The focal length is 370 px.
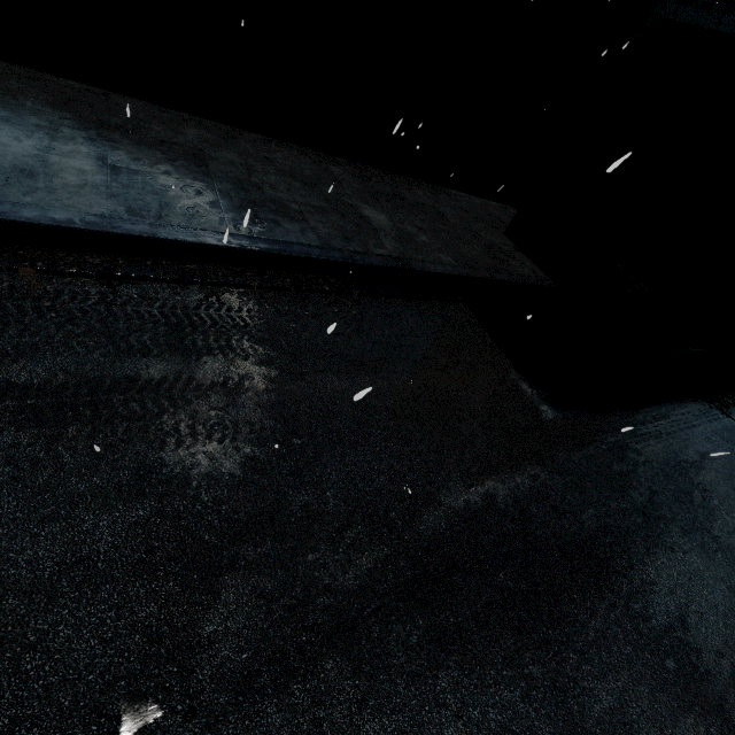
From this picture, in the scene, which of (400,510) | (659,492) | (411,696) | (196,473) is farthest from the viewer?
(659,492)

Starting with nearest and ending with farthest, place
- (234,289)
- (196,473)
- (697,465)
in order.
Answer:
(196,473) < (234,289) < (697,465)

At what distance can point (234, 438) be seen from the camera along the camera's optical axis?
3.02m

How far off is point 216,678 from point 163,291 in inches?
133

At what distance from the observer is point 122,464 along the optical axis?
257 cm

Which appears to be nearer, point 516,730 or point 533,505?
point 516,730

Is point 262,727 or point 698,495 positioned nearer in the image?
point 262,727

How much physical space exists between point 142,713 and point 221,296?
3.44 meters

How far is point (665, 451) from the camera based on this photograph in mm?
5414

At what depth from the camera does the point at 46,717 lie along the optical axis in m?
1.71

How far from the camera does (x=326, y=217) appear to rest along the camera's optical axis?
5.94 metres

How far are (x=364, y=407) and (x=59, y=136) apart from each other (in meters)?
5.17

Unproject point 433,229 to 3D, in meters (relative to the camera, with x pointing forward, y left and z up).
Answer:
(7.47, -1.34, 2.81)

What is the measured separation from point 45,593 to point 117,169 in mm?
4756

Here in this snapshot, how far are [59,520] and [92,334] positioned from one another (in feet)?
5.34

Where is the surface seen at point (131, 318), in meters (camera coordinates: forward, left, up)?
(3.45, 2.22, 0.46)

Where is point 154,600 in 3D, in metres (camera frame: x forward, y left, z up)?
(2.14, 1.24, -1.35)

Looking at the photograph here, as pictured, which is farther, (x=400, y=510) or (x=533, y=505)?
(x=533, y=505)

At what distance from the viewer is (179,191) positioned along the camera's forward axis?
481cm

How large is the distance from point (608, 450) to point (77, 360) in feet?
19.6

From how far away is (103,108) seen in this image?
5637mm

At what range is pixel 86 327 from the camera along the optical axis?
321 centimetres

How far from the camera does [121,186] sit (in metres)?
4.39
